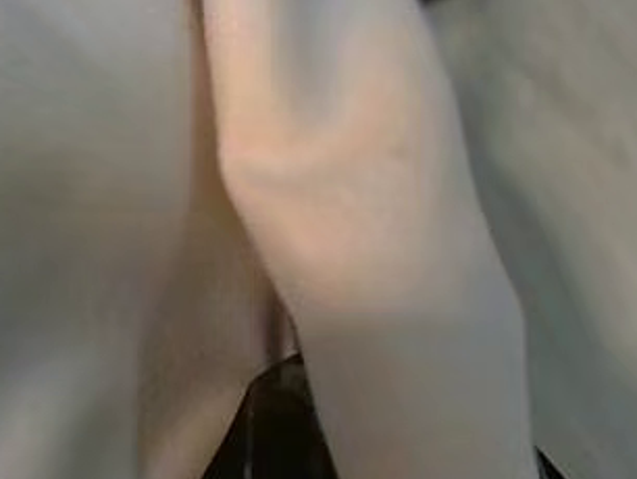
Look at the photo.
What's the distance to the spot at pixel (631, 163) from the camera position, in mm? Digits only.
672
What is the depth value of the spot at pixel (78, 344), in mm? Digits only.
76
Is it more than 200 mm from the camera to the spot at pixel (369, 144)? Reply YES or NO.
NO
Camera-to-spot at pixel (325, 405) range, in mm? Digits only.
68
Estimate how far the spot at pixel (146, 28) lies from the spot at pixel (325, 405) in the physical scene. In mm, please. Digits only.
41
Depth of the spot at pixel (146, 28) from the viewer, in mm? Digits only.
83
